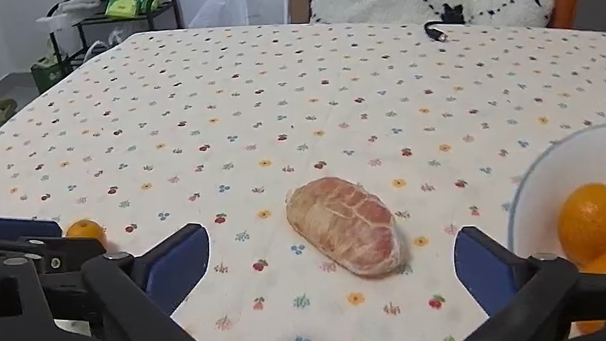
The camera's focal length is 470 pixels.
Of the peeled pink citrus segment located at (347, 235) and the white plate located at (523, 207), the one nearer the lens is the white plate.
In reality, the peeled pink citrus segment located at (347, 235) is 0.039 m wide.
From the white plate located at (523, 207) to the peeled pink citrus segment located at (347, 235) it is 0.086 m.
